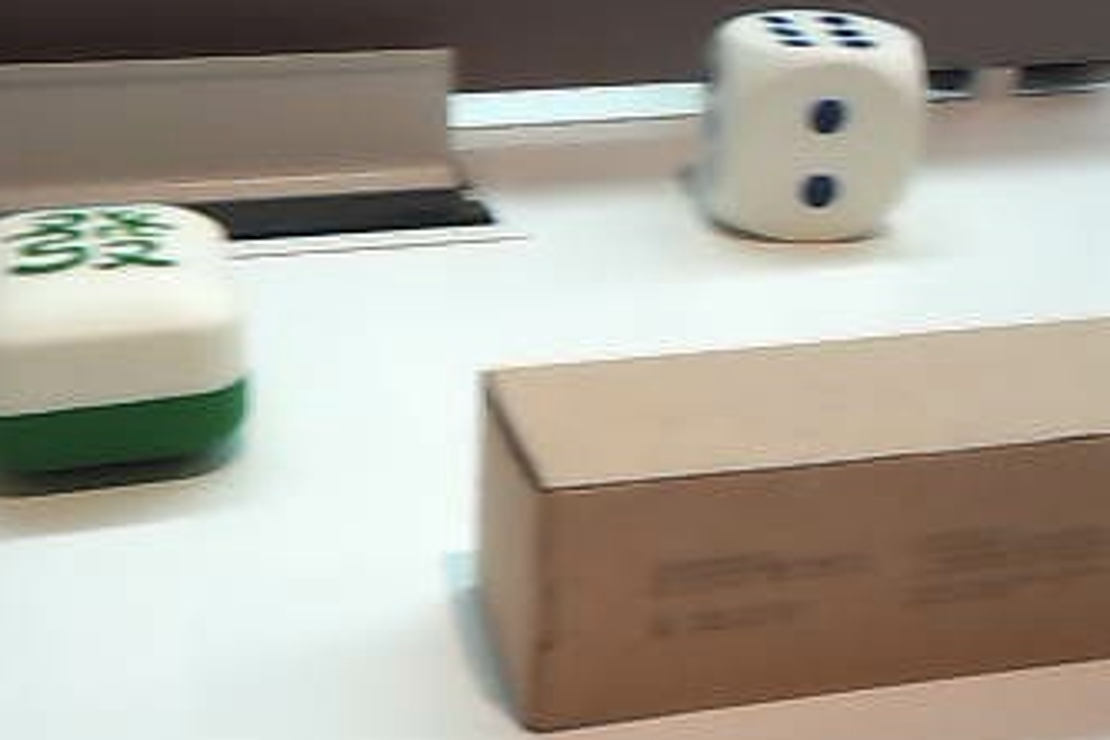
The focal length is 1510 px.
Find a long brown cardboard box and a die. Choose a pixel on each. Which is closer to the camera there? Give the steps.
Long brown cardboard box: at (785, 521), depth ≈ 35.0 cm
Die: at (815, 91), depth ≈ 61.6 cm
Comparison: 35.0 < 61.6
Answer: long brown cardboard box
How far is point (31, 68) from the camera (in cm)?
66.9
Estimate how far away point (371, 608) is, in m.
0.404
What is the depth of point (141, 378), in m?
0.441
